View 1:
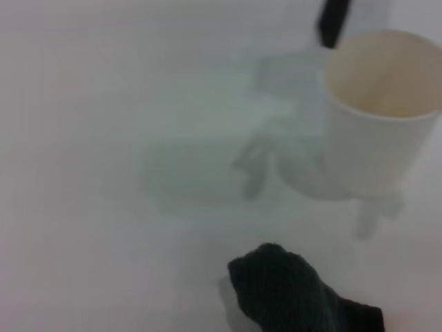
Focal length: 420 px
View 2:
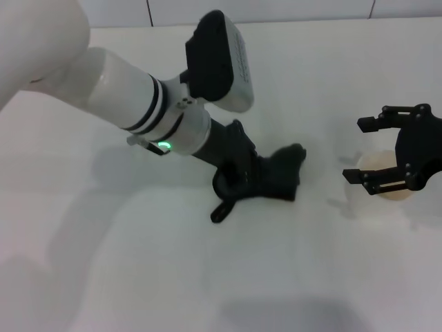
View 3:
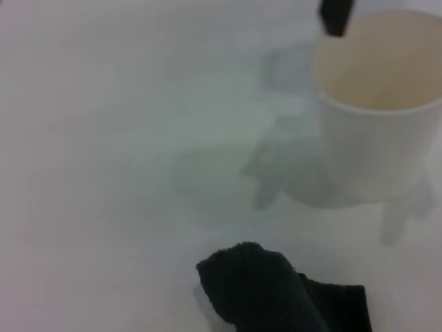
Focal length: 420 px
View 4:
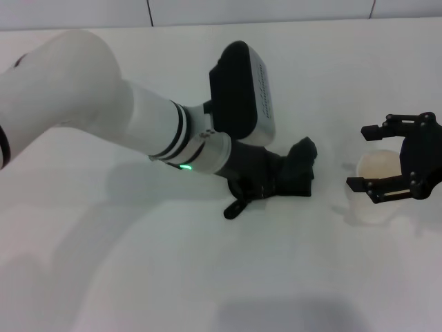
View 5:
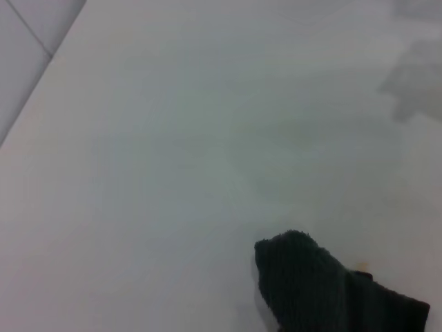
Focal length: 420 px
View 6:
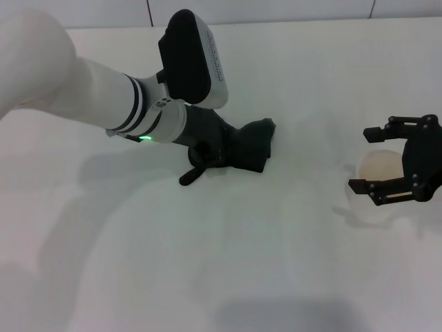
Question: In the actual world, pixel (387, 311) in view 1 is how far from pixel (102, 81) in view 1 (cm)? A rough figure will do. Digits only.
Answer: 28

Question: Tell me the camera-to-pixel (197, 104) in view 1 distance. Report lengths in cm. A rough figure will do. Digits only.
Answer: 33

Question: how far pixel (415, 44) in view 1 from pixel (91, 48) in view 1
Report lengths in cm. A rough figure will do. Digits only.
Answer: 28

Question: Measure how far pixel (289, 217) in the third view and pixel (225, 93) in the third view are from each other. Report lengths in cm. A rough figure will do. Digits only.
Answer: 12

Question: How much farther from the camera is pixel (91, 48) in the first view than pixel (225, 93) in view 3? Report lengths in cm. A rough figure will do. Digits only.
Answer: 7

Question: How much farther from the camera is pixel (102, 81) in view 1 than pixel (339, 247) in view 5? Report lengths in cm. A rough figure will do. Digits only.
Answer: 13

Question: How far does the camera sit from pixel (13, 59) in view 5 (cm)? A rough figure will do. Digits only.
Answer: 38

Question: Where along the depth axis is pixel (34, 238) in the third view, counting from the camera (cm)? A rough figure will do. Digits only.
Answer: 27

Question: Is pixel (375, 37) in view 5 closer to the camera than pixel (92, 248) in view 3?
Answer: no

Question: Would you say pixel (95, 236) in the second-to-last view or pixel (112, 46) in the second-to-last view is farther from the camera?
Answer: pixel (112, 46) in the second-to-last view

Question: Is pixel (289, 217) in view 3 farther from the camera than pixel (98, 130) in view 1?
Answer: no

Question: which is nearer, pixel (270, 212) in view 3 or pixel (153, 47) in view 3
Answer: pixel (270, 212) in view 3

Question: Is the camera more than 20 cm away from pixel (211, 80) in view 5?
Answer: yes

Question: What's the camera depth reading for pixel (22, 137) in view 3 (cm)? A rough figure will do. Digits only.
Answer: 34

